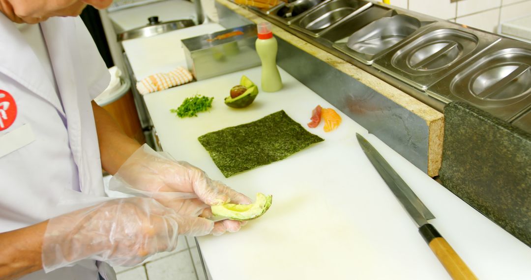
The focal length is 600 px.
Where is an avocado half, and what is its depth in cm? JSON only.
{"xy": [244, 209], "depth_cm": 99.0}
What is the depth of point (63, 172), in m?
0.970
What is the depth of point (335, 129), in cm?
122.3
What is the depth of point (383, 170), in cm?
107.2
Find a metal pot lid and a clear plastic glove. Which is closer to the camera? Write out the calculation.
Metal pot lid: pixel (155, 28), depth ≈ 208.5 cm
Clear plastic glove: pixel (117, 232), depth ≈ 90.1 cm
Compare the depths: 90.1 < 208.5
Answer: clear plastic glove
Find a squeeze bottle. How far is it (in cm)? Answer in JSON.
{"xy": [268, 58], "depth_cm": 138.8}
